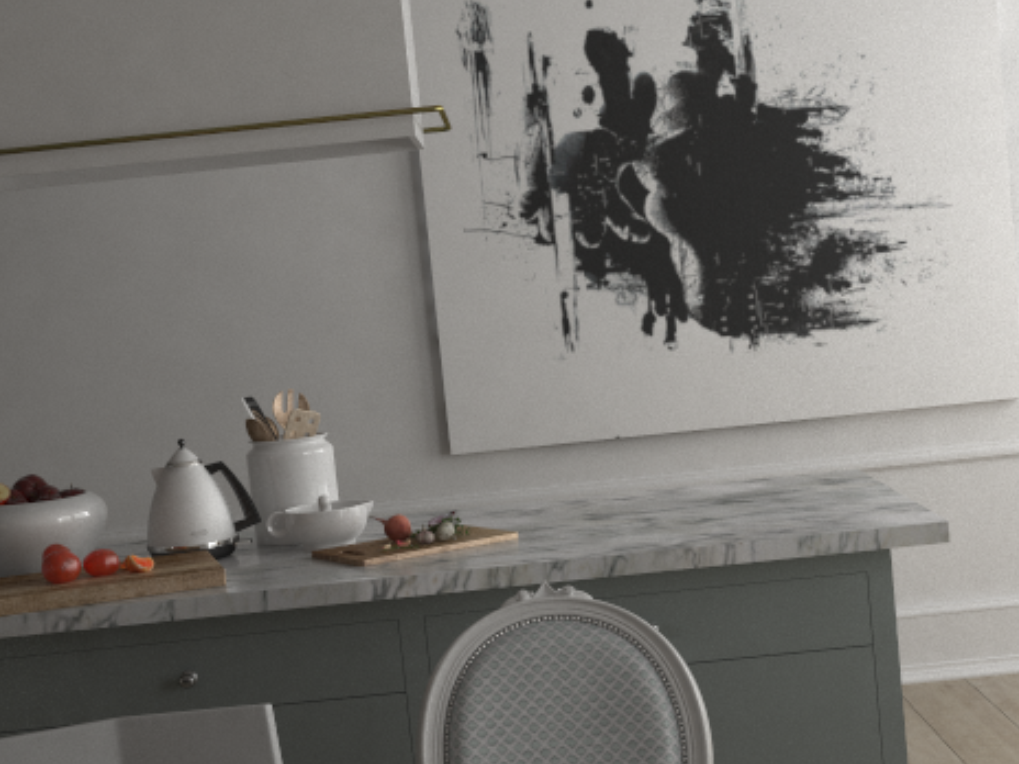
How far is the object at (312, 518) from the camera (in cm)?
376.6
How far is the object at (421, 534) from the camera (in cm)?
359.9
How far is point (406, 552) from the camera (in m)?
3.631
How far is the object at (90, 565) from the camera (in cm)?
347.0
